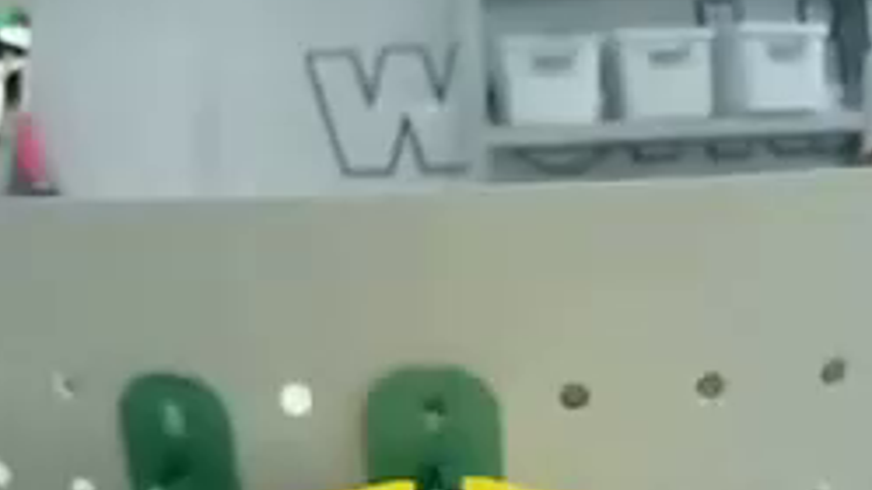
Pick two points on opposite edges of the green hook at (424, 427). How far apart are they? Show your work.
Real size ≈ 2.5 cm
Edge pixels: (365, 427), (502, 427)
Apparent size = 502 - 365 = 137 px
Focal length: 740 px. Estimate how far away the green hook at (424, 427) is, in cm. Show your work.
Depth = focal length * real size / apparent size = 740 * 2.5 / 137 = 13.5 cm
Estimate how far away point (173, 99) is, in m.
2.522
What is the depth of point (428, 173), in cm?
264.6
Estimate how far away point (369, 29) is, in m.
2.694
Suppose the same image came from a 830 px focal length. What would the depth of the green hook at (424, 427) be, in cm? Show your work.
Depth = focal length * real size / apparent size = 830 * 2.5 / 137 = 15.1 cm
